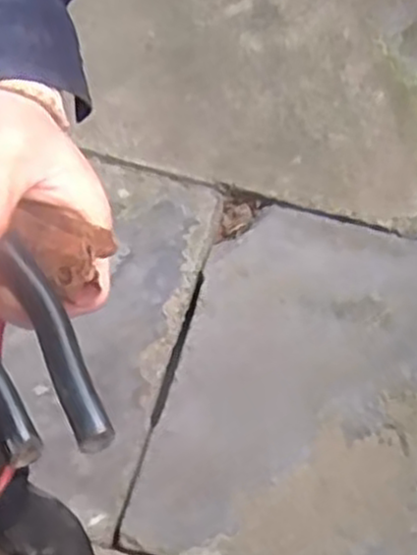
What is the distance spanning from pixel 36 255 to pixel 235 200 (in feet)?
4.060

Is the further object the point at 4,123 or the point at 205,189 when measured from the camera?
the point at 205,189

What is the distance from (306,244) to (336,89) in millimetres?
409

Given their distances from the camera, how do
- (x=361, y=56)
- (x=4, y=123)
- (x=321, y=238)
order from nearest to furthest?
1. (x=4, y=123)
2. (x=321, y=238)
3. (x=361, y=56)

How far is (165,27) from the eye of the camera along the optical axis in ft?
5.934

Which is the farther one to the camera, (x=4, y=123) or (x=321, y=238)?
(x=321, y=238)

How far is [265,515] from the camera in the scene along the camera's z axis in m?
1.204

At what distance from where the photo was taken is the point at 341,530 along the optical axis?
1187mm

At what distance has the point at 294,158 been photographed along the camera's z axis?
63.62 inches

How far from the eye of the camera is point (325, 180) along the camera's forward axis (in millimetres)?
1593

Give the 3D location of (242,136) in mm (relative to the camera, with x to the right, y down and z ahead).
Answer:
(72, -295, 1642)

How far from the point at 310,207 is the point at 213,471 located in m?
0.571

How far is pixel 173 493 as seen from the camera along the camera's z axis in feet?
4.028

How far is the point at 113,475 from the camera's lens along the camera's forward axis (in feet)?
4.038

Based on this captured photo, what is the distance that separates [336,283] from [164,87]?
597 mm

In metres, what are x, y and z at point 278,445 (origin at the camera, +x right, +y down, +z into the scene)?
(0.115, 0.275, 1.267)

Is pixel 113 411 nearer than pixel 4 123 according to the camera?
No

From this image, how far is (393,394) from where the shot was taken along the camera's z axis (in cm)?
131.1

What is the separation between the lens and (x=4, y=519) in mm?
1120

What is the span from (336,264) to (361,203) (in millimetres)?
165

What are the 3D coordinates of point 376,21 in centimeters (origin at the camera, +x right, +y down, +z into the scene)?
(38.4, -58.5, 178.9)

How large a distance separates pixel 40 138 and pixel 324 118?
1363 millimetres

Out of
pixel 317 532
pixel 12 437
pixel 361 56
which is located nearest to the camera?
pixel 12 437
